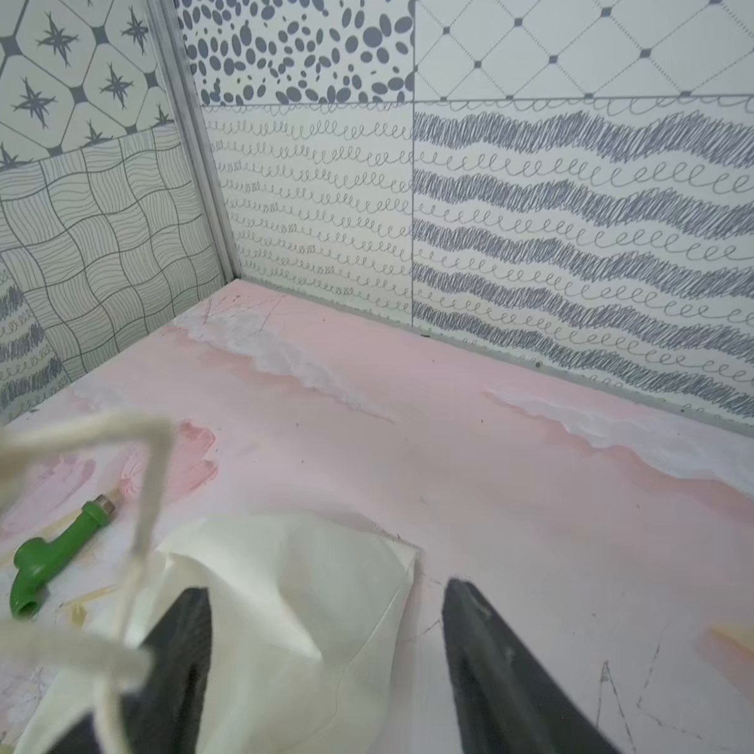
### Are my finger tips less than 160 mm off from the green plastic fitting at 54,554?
no

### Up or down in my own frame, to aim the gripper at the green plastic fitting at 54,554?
down

